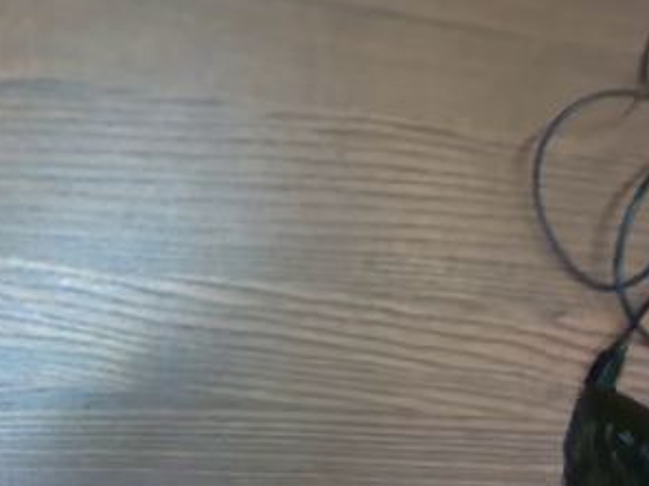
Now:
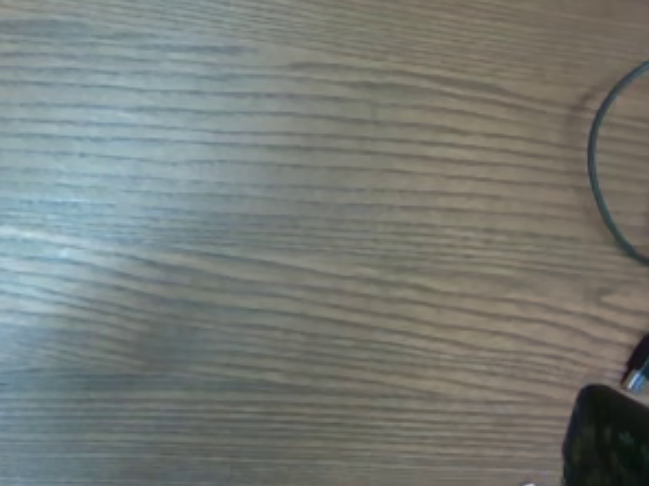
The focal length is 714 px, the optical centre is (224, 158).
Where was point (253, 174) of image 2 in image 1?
[234, 209]
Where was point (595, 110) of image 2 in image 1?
[537, 149]
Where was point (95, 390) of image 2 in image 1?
[93, 408]
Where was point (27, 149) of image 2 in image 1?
[33, 190]
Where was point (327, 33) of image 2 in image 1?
[297, 87]
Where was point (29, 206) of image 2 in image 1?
[34, 240]
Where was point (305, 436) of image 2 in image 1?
[289, 451]
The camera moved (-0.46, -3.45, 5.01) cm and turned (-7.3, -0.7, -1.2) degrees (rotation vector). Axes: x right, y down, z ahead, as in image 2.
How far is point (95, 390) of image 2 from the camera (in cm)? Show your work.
Match in image 1: (93, 408)
Lens distortion: small
Without the rotation = (93, 408) rotated by (7.3, 0.7, 1.2) degrees = (102, 307)
Disparity in y = 307 - 390 = -83 px
Pixels from centre = 307 - 158 = 149 px
Depth = (focal length * move down - pixels from centre * move ahead) / disparity = (714 * (-3.45) - 149 * 5.01) / (-83) = (-2463.3 - 746.49) / (-83) = -3209.79 / (-83) = 38.7 cm
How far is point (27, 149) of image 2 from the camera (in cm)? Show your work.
Match in image 1: (33, 190)
Lens distortion: small
Without the rotation = (33, 190) rotated by (7.3, 0.7, 1.2) degrees = (42, 95)
Disparity in y = 95 - 149 = -54 px
Pixels from centre = 95 - 158 = -63 px
Depth = (focal length * move down - pixels from centre * move ahead) / disparity = (714 * (-3.45) - (-63) * 5.01) / (-54) = (-2463.3 - (-315.63)) / (-54) = -2147.67 / (-54) = 39.8 cm
